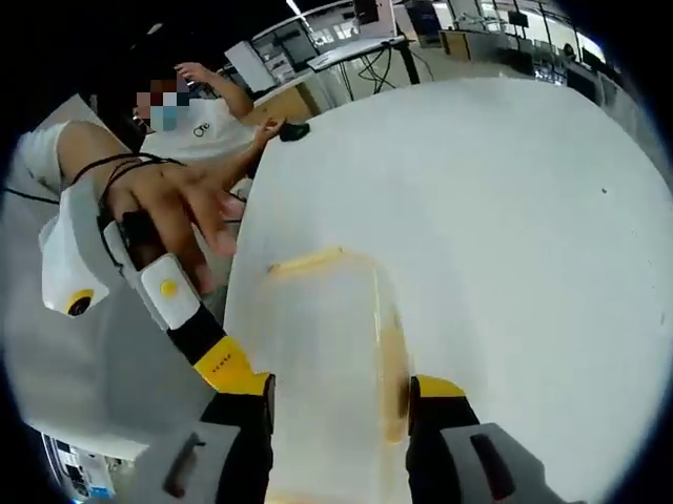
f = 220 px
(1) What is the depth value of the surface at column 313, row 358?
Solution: 19.8 centimeters.
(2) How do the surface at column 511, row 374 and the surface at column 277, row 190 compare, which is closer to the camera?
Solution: The surface at column 511, row 374.
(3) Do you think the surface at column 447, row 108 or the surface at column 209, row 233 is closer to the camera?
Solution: The surface at column 209, row 233.
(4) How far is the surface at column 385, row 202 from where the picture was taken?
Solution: 25.3 centimeters.
